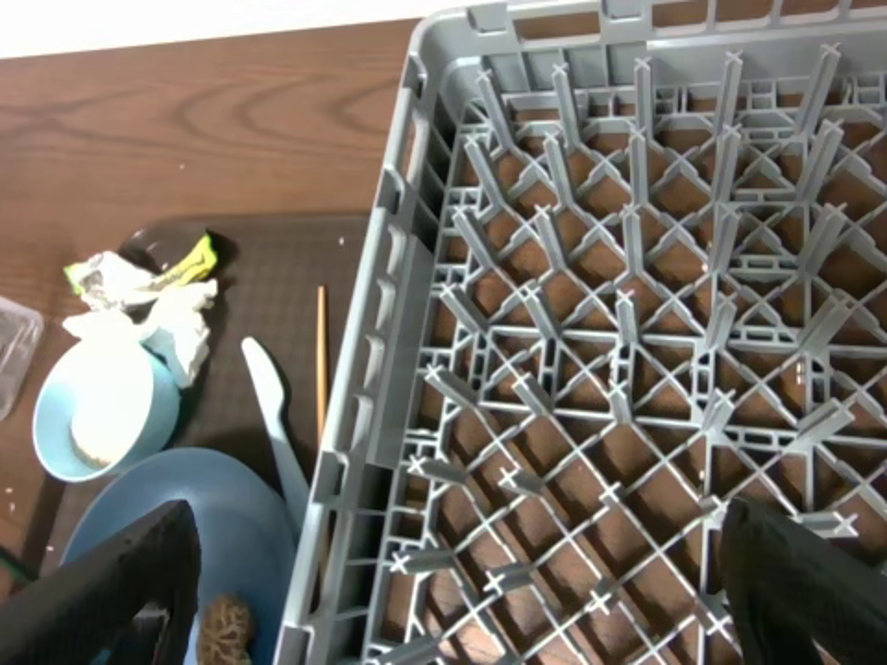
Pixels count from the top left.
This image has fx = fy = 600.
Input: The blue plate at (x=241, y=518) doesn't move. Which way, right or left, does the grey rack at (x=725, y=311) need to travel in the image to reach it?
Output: left
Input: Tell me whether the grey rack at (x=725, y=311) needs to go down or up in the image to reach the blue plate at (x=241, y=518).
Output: down
